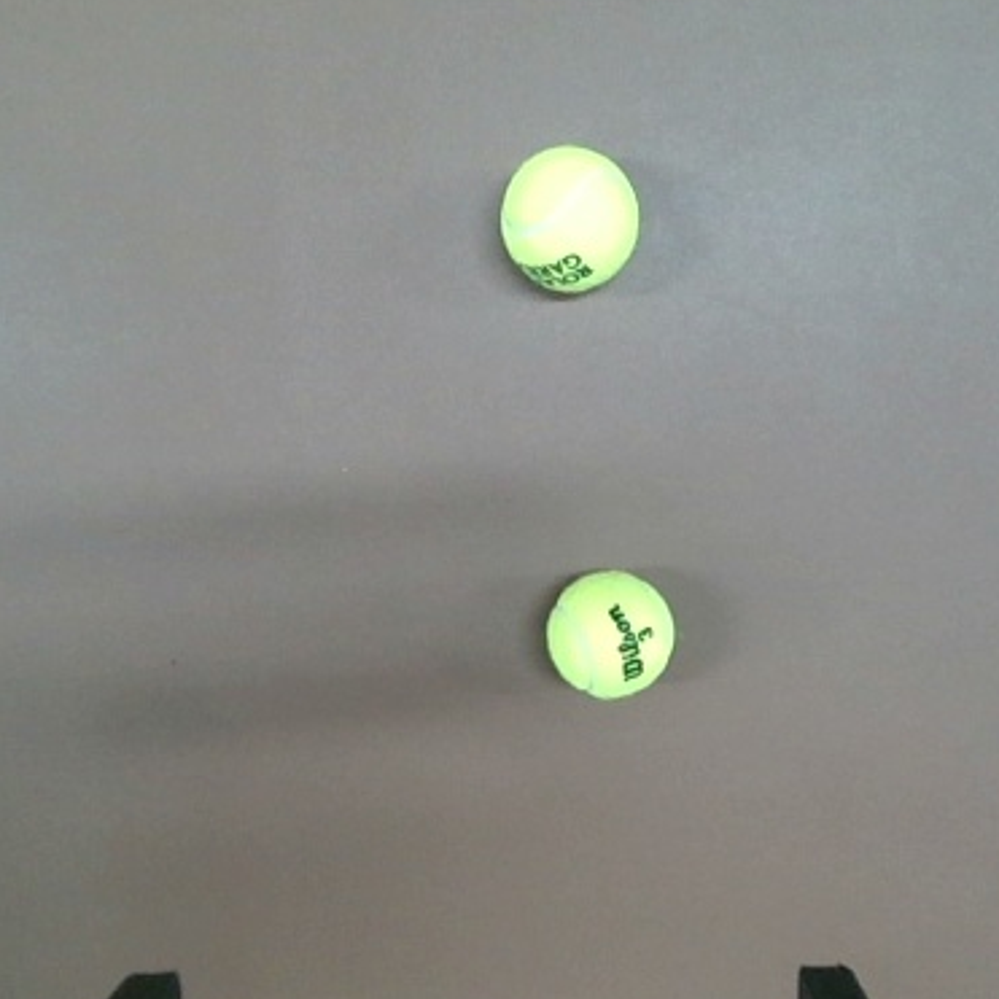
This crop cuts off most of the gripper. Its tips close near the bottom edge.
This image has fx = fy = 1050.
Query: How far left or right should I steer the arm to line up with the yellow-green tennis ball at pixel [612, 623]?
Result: Right: 1.6 inches
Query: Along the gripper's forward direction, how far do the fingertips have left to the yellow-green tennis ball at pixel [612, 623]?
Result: 14.9 inches
